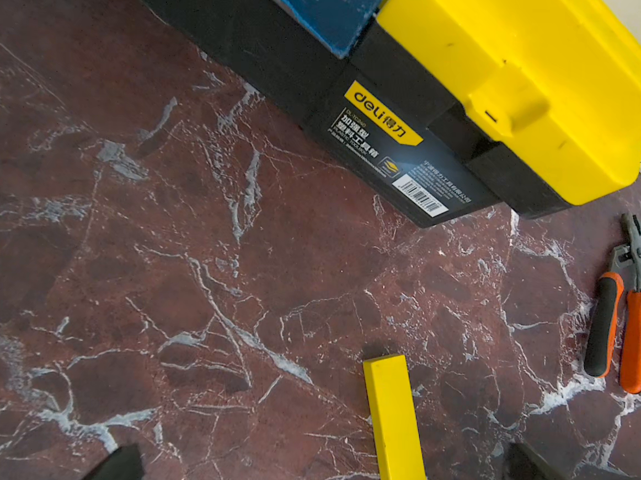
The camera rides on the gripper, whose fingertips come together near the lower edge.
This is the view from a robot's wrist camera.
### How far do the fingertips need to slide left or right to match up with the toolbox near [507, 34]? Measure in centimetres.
Right by 7.9 cm

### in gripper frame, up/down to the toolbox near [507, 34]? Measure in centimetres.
Up by 9.4 cm

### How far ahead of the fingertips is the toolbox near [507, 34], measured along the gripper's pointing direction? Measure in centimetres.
11.5 cm

